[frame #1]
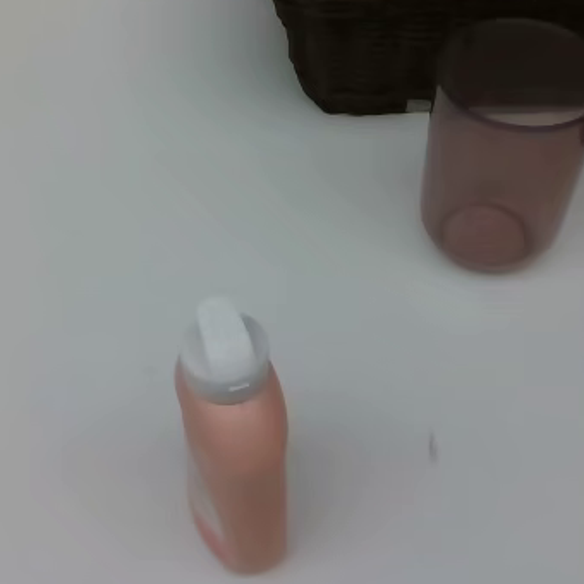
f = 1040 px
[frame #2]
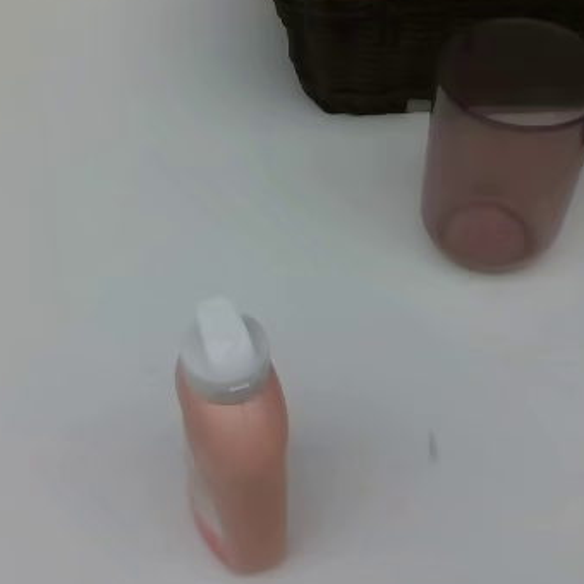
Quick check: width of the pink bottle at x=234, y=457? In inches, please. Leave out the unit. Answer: 1.4
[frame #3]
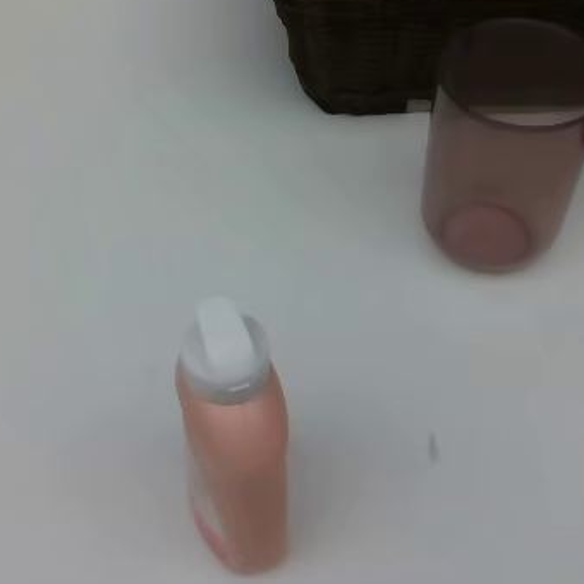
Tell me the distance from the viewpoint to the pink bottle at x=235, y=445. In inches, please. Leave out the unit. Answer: 12.6
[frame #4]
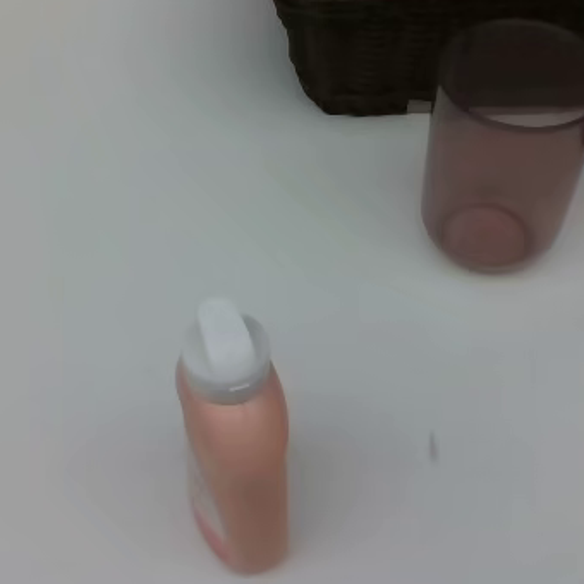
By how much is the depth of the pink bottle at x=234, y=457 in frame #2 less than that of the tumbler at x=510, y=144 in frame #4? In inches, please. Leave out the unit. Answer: 3.3
